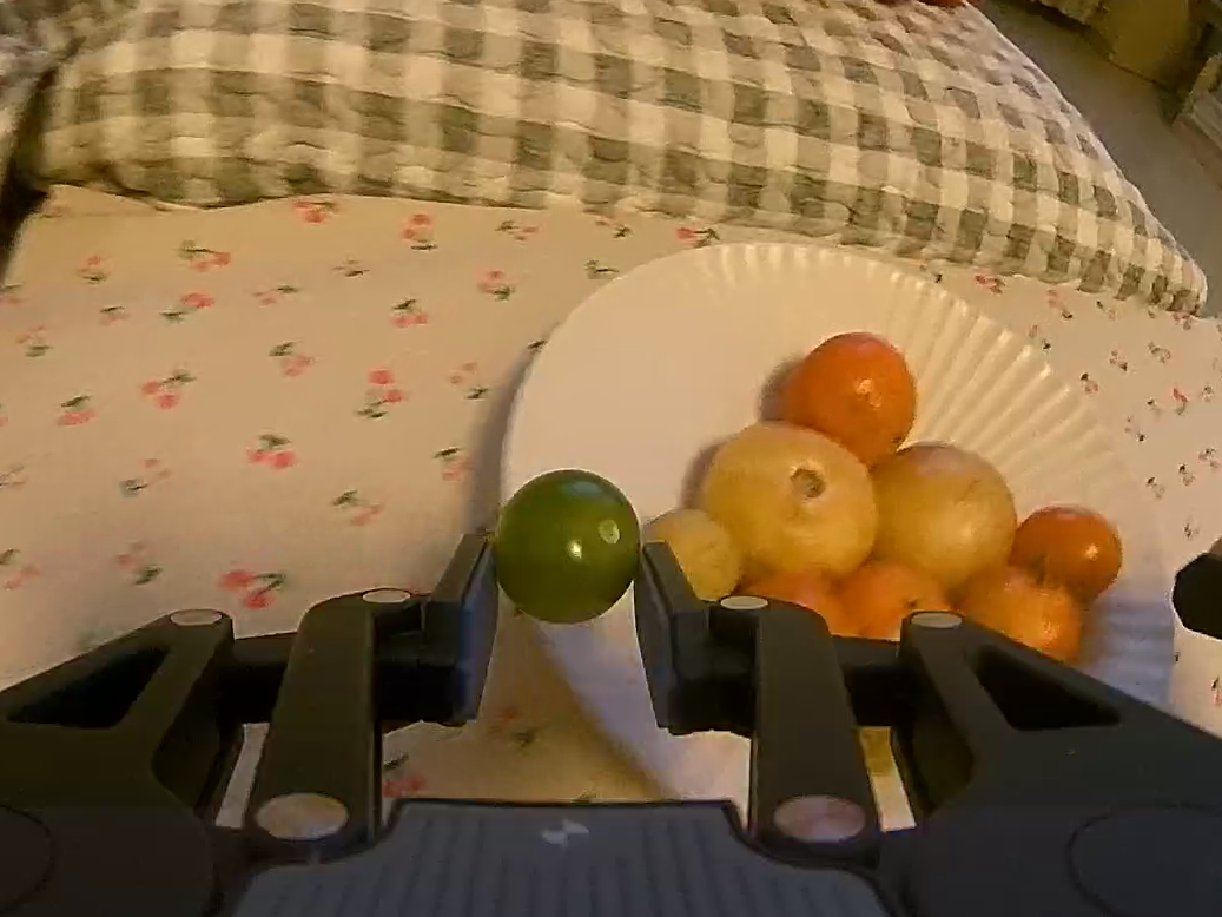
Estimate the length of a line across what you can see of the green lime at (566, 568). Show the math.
Real size ≈ 2.6 cm
Edge pixels: (566, 470), (566, 622)
Apparent size = 622 − 470 = 152 px
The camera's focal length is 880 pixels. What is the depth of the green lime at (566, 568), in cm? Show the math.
Depth = focal length × real size / apparent size = 880 × 2.6 / 152 = 15.1 cm
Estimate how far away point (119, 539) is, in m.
0.224
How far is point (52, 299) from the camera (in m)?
0.275
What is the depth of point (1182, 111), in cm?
163.7
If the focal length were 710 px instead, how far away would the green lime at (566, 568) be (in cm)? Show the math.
Depth = focal length × real size / apparent size = 710 × 2.6 / 152 = 12.1 cm
